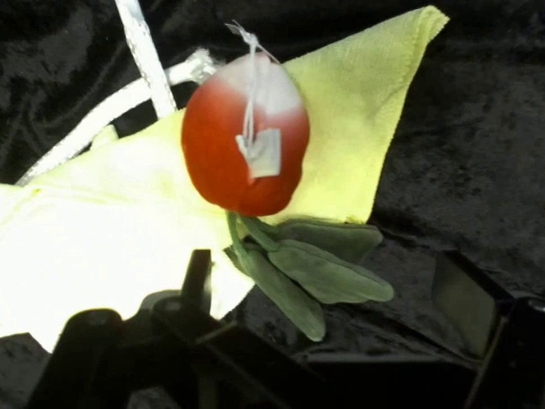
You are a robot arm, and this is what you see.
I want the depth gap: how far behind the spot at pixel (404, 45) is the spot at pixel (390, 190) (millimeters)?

Roughly 60 mm.

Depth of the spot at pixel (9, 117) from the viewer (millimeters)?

Roughly 272 mm.

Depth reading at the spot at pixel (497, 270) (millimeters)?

Roughly 319 mm.

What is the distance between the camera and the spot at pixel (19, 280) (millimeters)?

Roughly 250 mm.

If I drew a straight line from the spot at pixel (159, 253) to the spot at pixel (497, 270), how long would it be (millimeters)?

Roughly 245 mm.

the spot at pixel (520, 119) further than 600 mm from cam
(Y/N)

N.

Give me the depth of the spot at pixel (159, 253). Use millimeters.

Roughly 268 mm.

